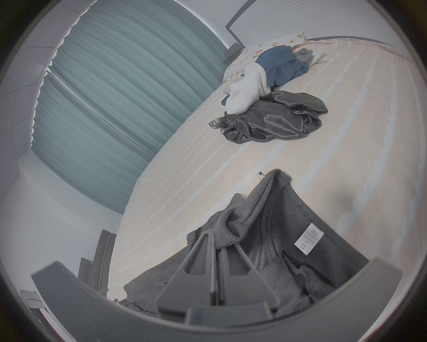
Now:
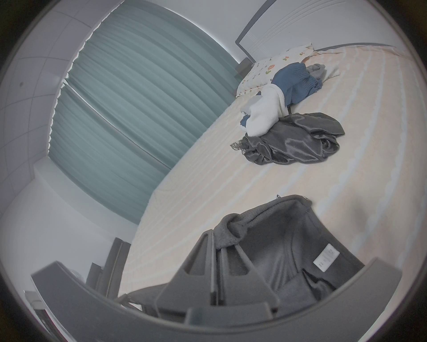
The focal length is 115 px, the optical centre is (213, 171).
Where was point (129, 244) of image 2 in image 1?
[115, 235]
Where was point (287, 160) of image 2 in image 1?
[266, 137]
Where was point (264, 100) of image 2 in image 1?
[246, 78]
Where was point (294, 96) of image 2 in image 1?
[277, 77]
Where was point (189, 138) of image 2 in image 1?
[173, 124]
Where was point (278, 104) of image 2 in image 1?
[259, 82]
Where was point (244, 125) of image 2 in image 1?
[224, 104]
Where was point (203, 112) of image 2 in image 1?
[188, 97]
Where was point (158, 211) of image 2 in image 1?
[140, 198]
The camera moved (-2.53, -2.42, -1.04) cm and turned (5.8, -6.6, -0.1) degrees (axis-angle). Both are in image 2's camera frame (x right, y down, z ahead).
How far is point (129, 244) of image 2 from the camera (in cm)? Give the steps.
Match in image 1: (115, 235)
Lens distortion: too large to triangulate
Estimated depth ≈ 164.3 cm
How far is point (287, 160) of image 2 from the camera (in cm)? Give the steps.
Match in image 1: (266, 137)
Lens distortion: too large to triangulate
Estimated depth ≈ 21.6 cm
